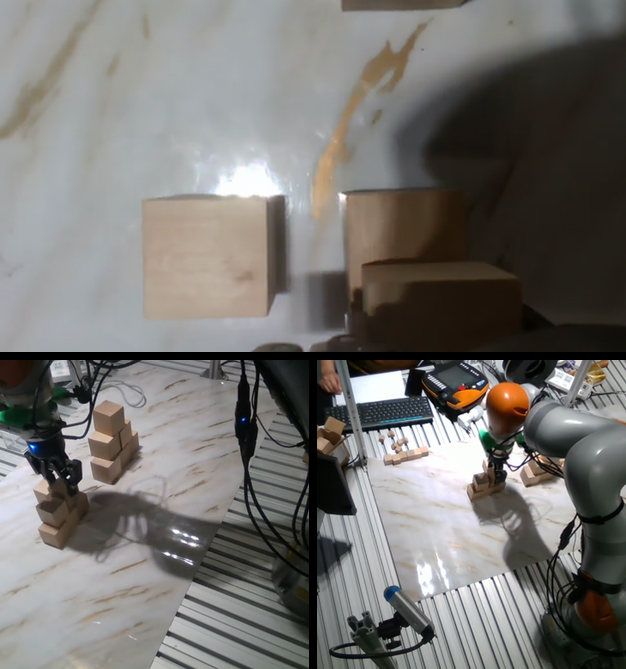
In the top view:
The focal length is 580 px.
<question>I want to know how far the spot at (430, 183) is from the camera. Use inches. No need to be exact.</question>
<answer>Its depth is about 11 inches.</answer>
<question>I want to know how far the spot at (305, 16) is from the camera. Use inches. No need to be exact.</question>
<answer>Its depth is about 11 inches.</answer>
<question>I want to know how far the cube at (404, 228) is from the camera. Use inches. No need to be exact.</question>
<answer>Its depth is about 9 inches.</answer>
<question>I want to know how far the spot at (373, 320) is from the camera. Use inches. No need to be exact.</question>
<answer>Its depth is about 7 inches.</answer>
<question>I want to know how far the spot at (551, 212) is from the camera. Use inches. No need to be exact.</question>
<answer>Its depth is about 11 inches.</answer>
<question>I want to know how far the spot at (282, 267) is from the camera. Use inches. No need to be exact.</question>
<answer>Its depth is about 11 inches.</answer>
